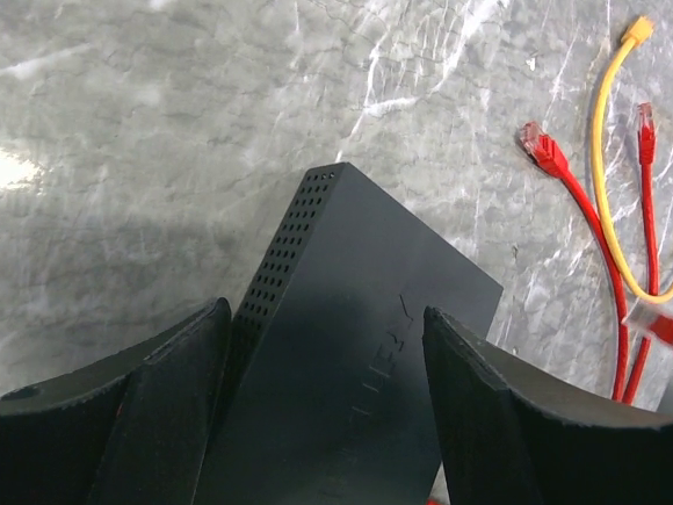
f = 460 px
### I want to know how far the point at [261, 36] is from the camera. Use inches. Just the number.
6.2

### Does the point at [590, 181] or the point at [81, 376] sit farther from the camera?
point at [590, 181]

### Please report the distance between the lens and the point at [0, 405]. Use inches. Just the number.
2.6

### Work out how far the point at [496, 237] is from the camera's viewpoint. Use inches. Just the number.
9.2

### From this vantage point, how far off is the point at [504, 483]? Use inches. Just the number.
2.9

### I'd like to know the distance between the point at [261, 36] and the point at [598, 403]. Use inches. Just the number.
5.8

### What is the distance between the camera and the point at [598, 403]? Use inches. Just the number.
2.9

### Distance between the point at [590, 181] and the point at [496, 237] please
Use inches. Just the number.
4.0

